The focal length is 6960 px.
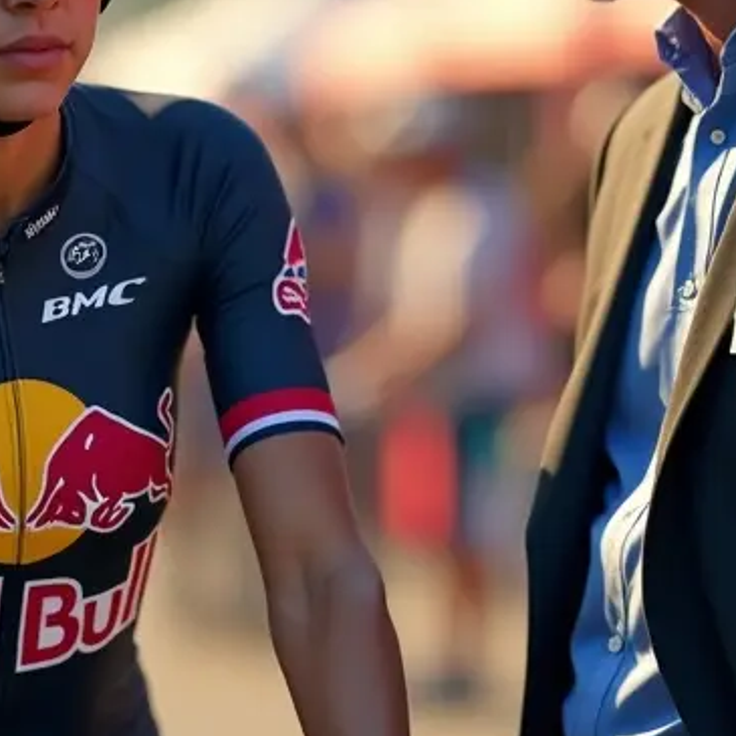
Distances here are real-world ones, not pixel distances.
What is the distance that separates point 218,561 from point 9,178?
29265 mm

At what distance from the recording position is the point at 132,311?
740 cm

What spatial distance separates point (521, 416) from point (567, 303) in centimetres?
482

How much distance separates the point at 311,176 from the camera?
33.7 meters

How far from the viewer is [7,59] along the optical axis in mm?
7044

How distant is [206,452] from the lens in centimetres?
3488

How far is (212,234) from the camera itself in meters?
7.55

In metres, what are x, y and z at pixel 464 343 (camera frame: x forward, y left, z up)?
(27.39, -0.38, 0.10)

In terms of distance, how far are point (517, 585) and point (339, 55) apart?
21.0 meters

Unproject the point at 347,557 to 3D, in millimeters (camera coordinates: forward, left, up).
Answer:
(7259, 21, -198)

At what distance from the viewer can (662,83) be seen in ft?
26.6

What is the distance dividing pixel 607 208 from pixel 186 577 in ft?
89.9

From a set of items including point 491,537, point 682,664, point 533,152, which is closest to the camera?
point 682,664

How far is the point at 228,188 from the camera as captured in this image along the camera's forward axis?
758cm

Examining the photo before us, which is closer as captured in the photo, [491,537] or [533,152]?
[491,537]

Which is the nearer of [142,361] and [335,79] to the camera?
[142,361]

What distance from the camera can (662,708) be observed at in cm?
705

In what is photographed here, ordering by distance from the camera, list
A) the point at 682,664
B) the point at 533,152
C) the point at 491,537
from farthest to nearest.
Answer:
the point at 533,152
the point at 491,537
the point at 682,664

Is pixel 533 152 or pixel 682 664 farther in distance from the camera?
pixel 533 152

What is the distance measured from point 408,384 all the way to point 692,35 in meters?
19.9

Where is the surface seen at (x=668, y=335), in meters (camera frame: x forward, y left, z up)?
(7.24, -0.31, 0.03)

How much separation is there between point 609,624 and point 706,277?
0.48 meters

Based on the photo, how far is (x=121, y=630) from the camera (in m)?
7.60
